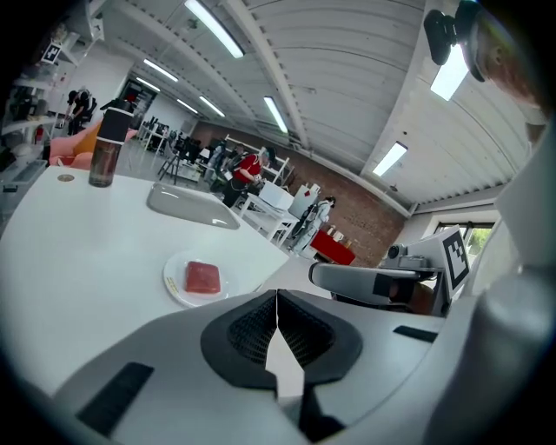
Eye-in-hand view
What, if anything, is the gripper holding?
The gripper isn't holding anything.
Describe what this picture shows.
A robot gripper reaches over a white table holding a small plate with a reddish block on it, a grey tray and a dark bottle, in a large workshop-like room with people and equipment in the background.
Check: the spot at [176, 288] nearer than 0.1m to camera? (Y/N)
N
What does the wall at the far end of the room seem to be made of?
The far wall seems to be made of brick.
